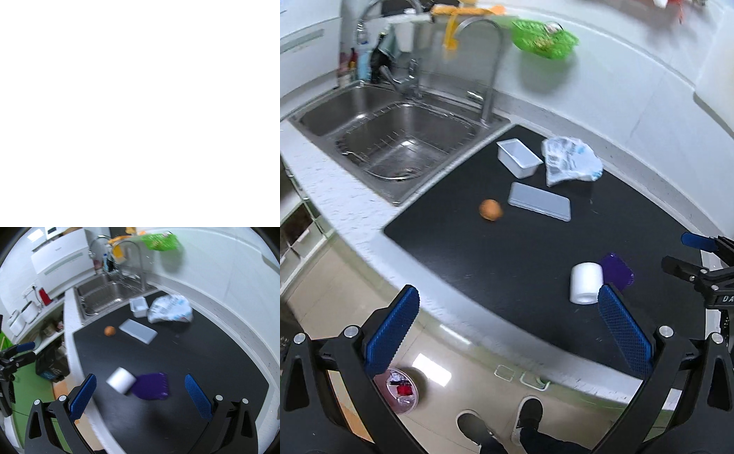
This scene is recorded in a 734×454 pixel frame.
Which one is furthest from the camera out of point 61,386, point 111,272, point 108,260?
point 61,386

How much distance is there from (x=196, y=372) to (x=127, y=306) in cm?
35.4

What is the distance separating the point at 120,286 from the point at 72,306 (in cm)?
33.3

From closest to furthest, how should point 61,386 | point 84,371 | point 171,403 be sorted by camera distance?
point 171,403
point 84,371
point 61,386

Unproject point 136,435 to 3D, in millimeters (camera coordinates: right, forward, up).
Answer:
(-8, 169, -190)

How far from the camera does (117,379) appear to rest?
0.208 meters

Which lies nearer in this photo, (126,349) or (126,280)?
(126,349)

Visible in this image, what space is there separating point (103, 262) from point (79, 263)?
0.257 m

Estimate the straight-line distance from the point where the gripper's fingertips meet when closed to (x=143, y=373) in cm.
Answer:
12.7

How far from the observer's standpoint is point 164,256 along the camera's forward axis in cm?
37.4

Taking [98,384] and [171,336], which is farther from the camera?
[171,336]

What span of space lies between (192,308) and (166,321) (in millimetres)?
138

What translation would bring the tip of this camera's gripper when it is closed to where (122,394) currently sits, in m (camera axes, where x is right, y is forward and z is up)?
(-0.043, 0.098, -0.077)

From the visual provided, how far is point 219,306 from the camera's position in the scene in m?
0.302

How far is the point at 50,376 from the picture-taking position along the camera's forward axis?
0.987 meters

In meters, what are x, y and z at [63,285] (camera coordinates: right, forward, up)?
(-0.754, 0.725, 0.587)

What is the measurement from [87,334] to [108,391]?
22.2 cm

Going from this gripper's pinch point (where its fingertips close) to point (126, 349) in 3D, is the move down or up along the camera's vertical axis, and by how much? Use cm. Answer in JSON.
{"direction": "up", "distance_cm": 2.4}

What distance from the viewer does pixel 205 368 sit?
236 millimetres

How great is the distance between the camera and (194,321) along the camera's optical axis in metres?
0.333

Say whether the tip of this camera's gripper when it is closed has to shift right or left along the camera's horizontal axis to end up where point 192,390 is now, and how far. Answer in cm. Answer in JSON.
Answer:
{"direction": "right", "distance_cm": 5.0}

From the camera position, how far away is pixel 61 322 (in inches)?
41.41

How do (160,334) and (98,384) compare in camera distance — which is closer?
(98,384)

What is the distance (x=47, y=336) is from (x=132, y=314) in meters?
1.358

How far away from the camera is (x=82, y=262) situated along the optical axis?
664 millimetres

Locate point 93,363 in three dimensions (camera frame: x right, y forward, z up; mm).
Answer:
(-135, 283, -52)

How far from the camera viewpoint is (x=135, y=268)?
1.999ft
